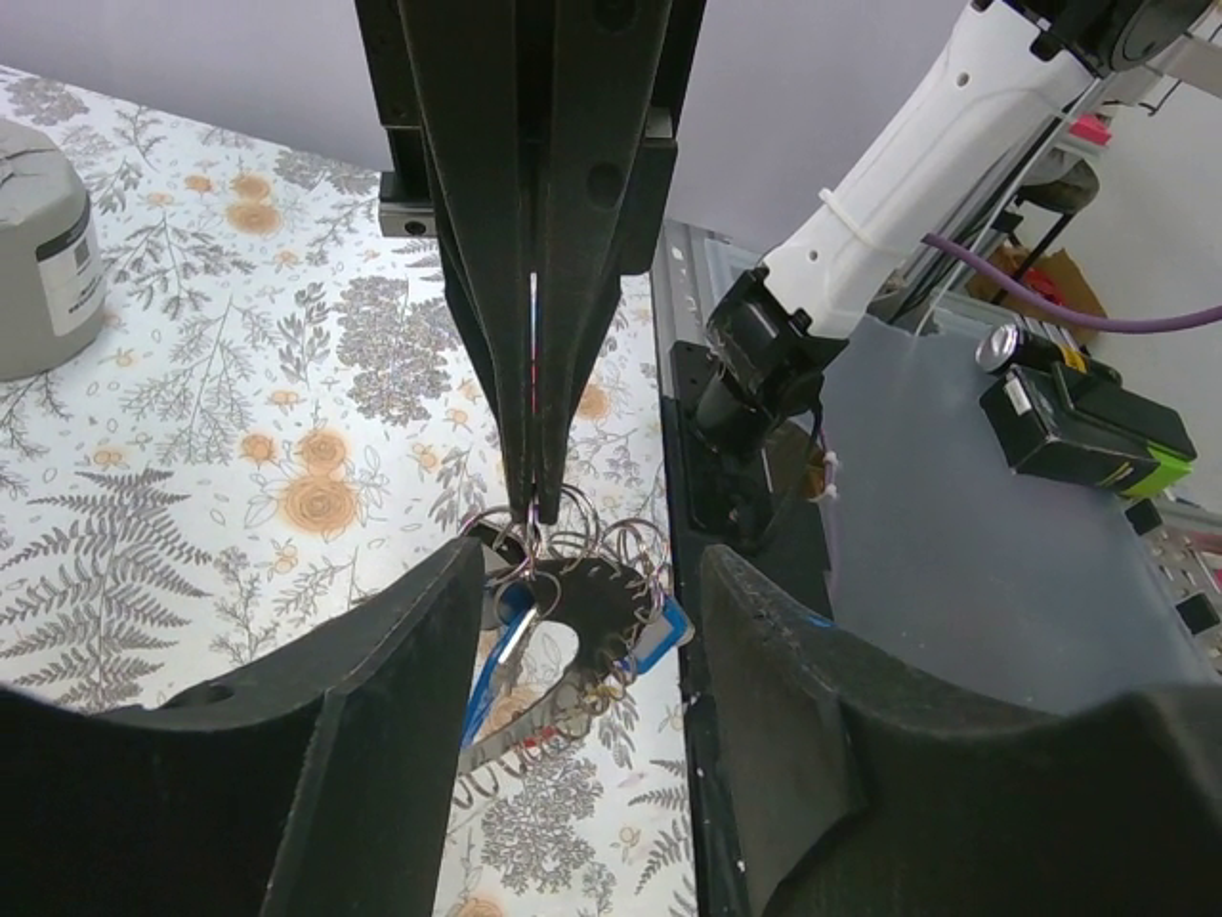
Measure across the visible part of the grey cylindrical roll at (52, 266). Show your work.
Physical span ≈ 13.0 cm
Endpoints: (52, 142), (52, 367)
Span in pixels = 367 - 142 = 225 px
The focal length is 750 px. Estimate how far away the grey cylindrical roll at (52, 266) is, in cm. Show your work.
Distance = focal length × physical span / span in pixels = 750 × 13.0 / 225 = 43.3 cm
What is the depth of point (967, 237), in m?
0.744
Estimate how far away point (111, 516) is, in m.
0.414
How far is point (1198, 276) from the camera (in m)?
2.211
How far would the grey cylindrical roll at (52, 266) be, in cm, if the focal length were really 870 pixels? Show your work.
Distance = focal length × physical span / span in pixels = 870 × 13.0 / 225 = 50.3 cm
